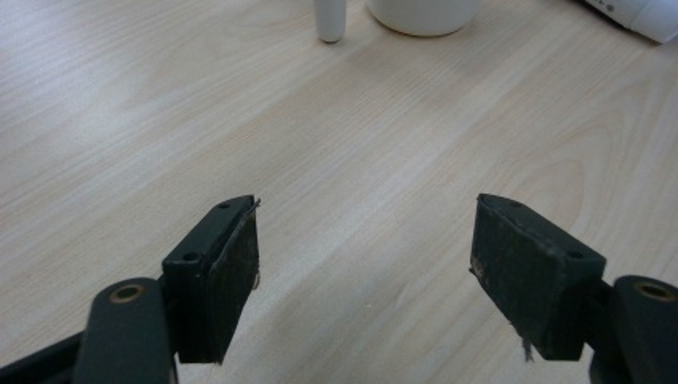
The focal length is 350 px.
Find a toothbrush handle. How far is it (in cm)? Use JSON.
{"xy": [330, 20], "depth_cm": 19.0}
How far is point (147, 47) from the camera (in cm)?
20.5
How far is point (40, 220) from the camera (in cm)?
14.5
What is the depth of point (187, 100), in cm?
18.2
